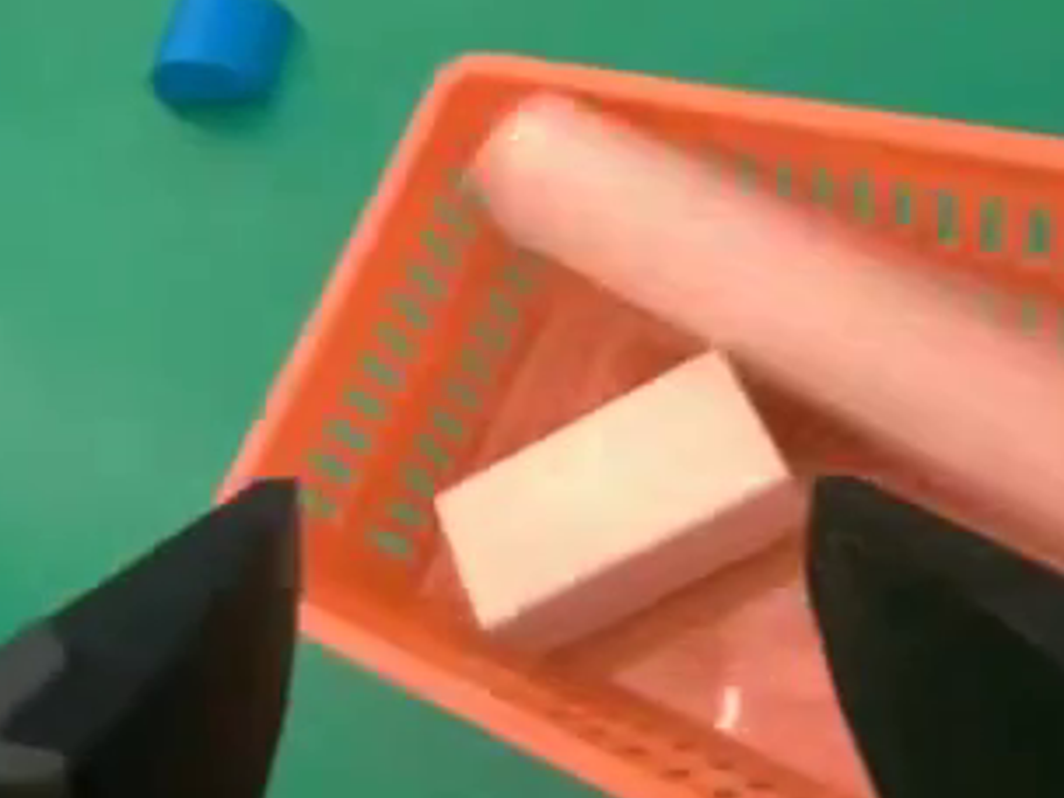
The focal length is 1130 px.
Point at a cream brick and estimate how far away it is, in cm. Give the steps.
Pixel: (617, 495)
Opposite edges: (466, 592), (769, 432)
Span in the image = sqrt((769 - 466)**2 + (592 - 432)**2) = 343 px
Physical span ~ 5.9 cm
Depth = focal length * physical span / span in the image = 1130 * 5.9 / 343 = 19.4 cm
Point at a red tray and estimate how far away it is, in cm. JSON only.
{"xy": [470, 257], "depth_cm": 23.0}
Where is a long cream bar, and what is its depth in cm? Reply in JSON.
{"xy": [855, 316], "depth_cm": 19.2}
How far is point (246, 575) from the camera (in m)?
0.085
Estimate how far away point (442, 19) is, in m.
0.309
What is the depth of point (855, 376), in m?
0.191
